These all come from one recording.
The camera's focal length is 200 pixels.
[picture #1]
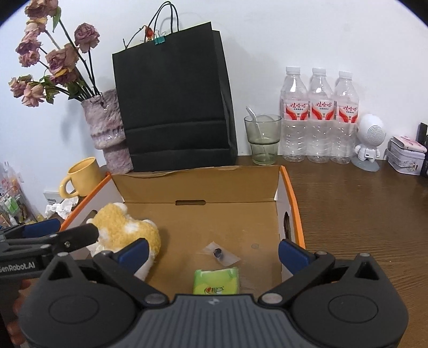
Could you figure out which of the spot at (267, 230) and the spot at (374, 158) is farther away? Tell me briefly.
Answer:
The spot at (374, 158).
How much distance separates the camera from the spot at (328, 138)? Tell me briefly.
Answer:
Somewhere near 40 centimetres.
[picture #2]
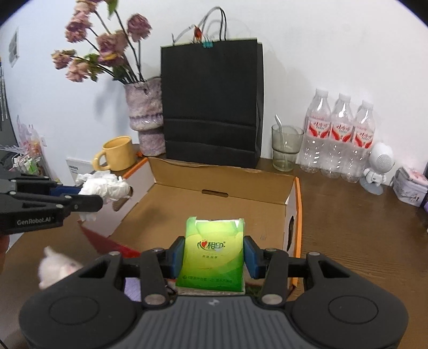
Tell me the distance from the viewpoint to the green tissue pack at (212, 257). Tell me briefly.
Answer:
Looks like 12 centimetres.
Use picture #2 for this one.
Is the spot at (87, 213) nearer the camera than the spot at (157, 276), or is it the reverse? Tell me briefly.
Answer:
The spot at (157, 276) is in front.
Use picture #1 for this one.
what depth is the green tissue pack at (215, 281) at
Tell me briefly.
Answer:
Its depth is about 21 centimetres.
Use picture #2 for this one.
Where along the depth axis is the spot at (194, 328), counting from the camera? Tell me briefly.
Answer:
It's about 4 centimetres away.
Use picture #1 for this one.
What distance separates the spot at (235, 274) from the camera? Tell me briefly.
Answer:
It's roughly 21 centimetres from the lens.
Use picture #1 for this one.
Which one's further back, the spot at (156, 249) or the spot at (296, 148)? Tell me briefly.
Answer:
The more distant is the spot at (296, 148).
